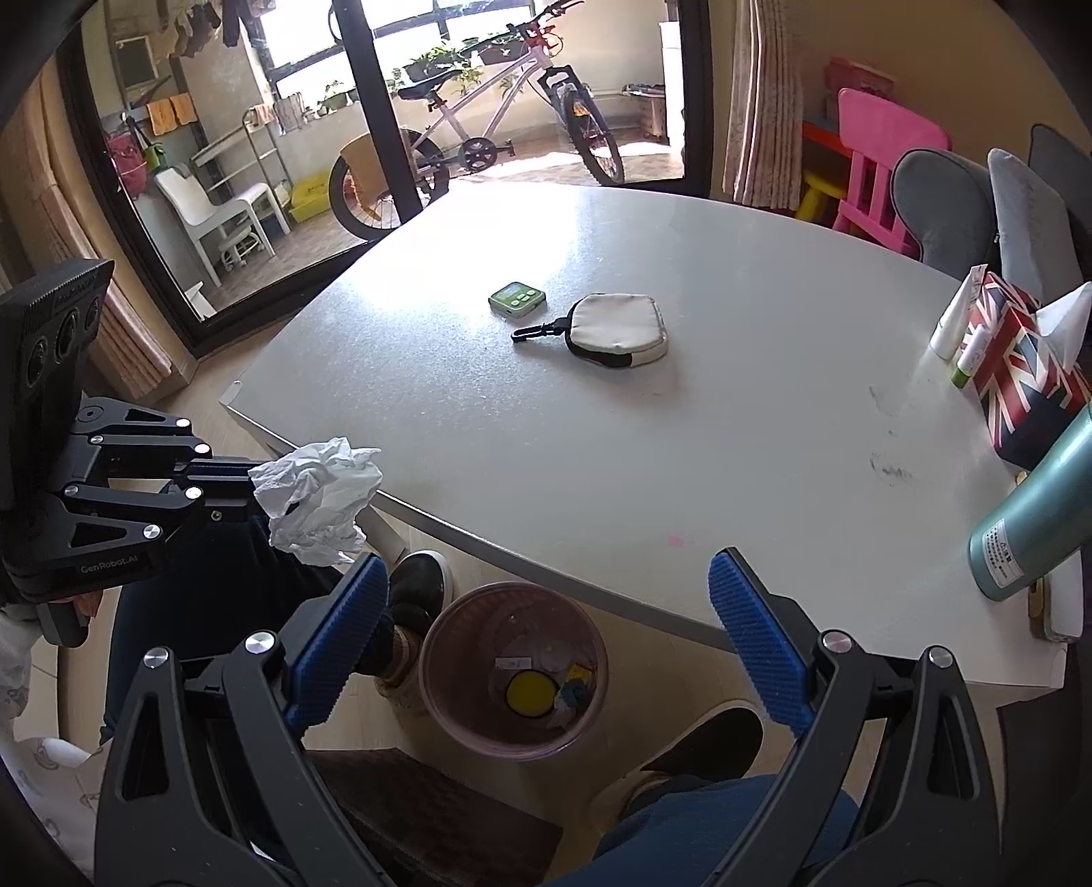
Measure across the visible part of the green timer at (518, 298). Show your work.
Actual size ≈ 4.4 cm
Edges: (496, 312), (536, 288)
Apparent size = √((536 - 496)² + (312 - 288)²) = 47 px
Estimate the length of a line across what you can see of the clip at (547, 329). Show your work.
Actual size ≈ 5.2 cm
Edges: (512, 339), (571, 323)
Apparent size = √((571 - 512)² + (339 - 323)²) = 61 px
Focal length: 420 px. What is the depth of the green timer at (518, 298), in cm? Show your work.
Distance = focal length · actual size / apparent size = 420 · 4.4 / 47 = 39.3 cm
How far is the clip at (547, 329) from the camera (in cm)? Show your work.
Distance = focal length · actual size / apparent size = 420 · 5.2 / 61 = 35.8 cm
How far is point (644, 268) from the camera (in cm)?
39.2
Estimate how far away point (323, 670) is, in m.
0.070
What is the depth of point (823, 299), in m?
0.337
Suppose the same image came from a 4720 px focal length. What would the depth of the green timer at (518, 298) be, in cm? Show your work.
Distance = focal length · actual size / apparent size = 4720 · 4.4 / 47 = 441.9 cm
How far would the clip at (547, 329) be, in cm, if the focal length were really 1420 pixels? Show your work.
Distance = focal length · actual size / apparent size = 1420 · 5.2 / 61 = 121.0 cm
